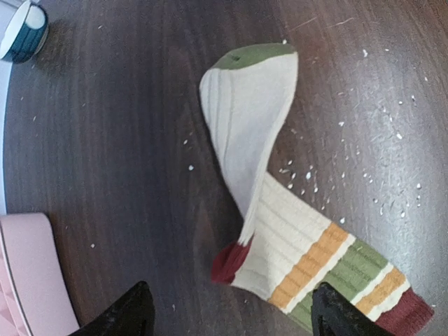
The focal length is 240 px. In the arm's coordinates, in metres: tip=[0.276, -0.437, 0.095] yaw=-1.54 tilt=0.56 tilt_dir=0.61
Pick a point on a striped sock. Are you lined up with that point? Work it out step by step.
Striped sock: pixel (290, 248)
Spot straight below the gripper: (266, 251)
Gap right in the picture ≈ 0.018 m
Gap up in the picture ≈ 0.002 m
Picture right, in the arm's axes = (cos(yaw), sin(yaw)) = (cos(-1.54), sin(-1.54)) = (0.031, -1.000)
Picture up, in the arm's axes = (-sin(yaw), cos(yaw)) = (1.000, 0.031)
Move = gap right × picture right + gap up × picture up = 0.018 × (0.031, -1.000) + 0.002 × (1.000, 0.031) = (0.003, -0.018) m
New position = tip + move = (0.276, -0.437) + (0.003, -0.018) = (0.279, -0.455) m
Distance to move = √(0.003² + (-0.018)²) = 0.018 m
Lined up (within 0.02 m)? 0.018 < 0.02, so yes
